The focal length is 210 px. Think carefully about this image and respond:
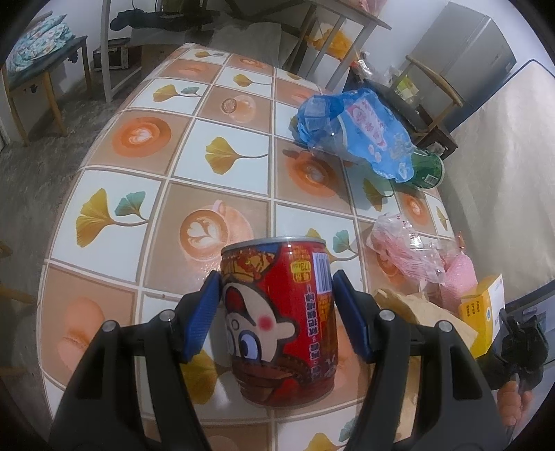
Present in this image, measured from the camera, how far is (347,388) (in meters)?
0.137

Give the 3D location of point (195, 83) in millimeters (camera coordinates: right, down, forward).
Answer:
(-123, -206, 251)

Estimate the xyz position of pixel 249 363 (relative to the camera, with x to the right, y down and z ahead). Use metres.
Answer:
(-0.013, 0.064, 0.079)

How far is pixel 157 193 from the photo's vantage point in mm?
158

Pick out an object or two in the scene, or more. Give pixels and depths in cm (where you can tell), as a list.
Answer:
- yellow box (480,312)
- red can (281,319): 8.1 cm
- blue plastic bag (357,132): 19.7 cm
- green bottle (428,168): 26.9 cm

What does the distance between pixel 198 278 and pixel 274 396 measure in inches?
3.87

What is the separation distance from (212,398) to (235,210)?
0.499ft

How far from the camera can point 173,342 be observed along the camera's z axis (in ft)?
0.205

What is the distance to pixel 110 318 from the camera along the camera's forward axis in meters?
0.101

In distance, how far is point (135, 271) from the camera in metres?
0.124

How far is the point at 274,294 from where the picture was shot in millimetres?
85

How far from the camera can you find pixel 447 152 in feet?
3.602

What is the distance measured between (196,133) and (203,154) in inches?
1.33

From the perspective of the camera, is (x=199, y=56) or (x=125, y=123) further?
(x=199, y=56)

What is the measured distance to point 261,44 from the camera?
89.9 cm

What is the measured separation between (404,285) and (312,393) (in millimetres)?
194

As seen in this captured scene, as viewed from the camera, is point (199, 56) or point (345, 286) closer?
point (345, 286)

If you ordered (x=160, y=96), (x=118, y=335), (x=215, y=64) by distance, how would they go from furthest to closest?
(x=215, y=64) → (x=160, y=96) → (x=118, y=335)
